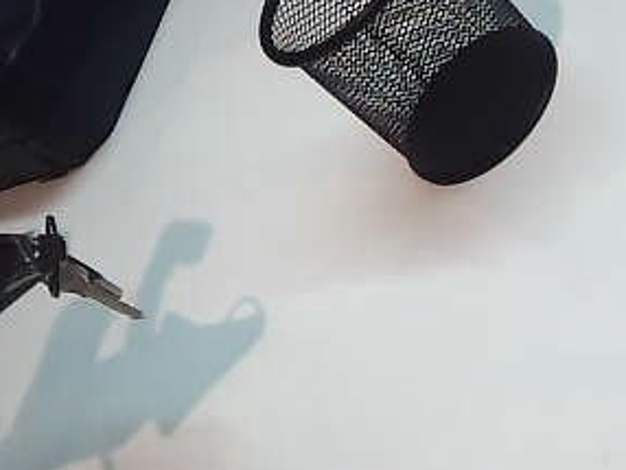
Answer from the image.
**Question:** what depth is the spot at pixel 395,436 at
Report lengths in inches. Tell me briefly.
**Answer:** The distance from the camera to the spot at pixel 395,436 is 16 inches.

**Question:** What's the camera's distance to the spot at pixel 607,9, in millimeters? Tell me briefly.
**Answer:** Along the camera's viewing axis, the spot at pixel 607,9 is 436 millimeters out.

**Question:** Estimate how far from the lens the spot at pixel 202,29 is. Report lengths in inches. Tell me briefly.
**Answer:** In this image, the depth of the spot at pixel 202,29 is roughly 29 inches.

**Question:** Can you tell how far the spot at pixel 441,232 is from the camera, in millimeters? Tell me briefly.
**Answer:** The distance between the lens and the spot at pixel 441,232 is 438 millimeters.

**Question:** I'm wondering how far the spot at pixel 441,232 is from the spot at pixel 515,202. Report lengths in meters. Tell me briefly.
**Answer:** Straight-line distance, the spot at pixel 515,202 to the spot at pixel 441,232: 0.04 meters.

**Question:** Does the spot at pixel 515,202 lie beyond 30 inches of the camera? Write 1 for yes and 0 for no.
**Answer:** 0

